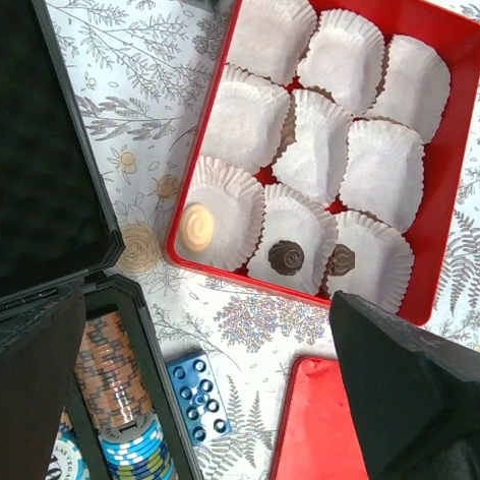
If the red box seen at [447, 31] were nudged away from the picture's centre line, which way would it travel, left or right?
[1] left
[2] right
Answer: 2
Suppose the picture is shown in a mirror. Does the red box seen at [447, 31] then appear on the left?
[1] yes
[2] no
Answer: 1
